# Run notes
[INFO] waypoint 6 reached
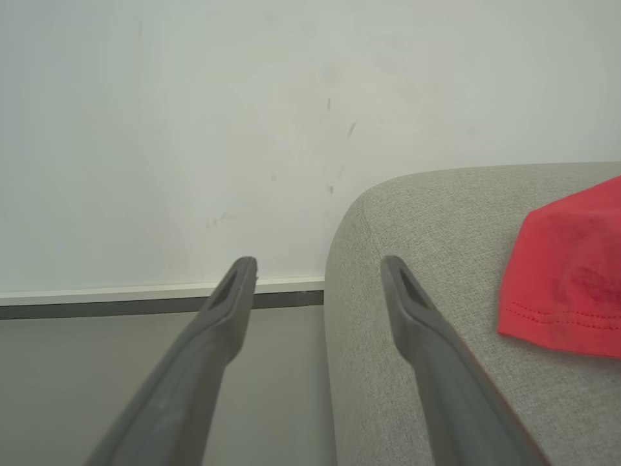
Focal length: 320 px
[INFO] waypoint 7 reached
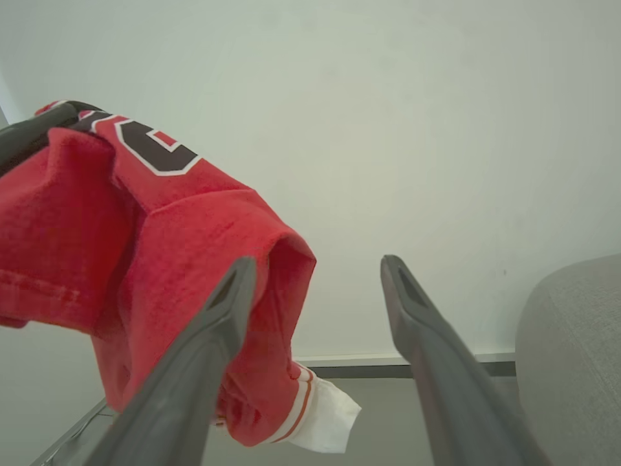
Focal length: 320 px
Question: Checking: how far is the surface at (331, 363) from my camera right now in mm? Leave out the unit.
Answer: 764

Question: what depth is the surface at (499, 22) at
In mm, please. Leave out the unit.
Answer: 431

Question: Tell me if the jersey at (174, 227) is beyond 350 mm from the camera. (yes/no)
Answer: no

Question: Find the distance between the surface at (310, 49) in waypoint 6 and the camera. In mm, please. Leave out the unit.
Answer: 388

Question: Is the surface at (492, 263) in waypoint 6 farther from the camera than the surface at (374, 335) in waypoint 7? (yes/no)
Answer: no

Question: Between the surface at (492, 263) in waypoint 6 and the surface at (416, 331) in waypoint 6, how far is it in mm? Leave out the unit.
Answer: 141

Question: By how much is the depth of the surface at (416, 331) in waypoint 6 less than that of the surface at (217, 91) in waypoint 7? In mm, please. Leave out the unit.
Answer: 535

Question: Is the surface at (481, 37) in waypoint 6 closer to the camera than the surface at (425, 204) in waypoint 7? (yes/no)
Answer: yes

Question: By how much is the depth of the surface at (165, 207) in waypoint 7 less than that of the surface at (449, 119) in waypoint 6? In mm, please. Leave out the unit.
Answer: 278

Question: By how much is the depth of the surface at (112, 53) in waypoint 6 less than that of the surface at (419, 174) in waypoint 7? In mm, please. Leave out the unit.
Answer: 157

